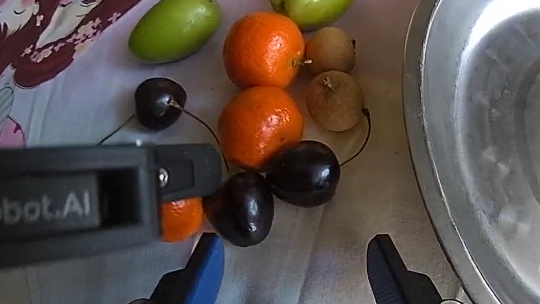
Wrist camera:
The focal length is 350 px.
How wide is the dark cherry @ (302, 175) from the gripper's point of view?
1.1 inches
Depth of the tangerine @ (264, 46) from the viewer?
5.7 inches
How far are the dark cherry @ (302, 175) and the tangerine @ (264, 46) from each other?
2.3 inches
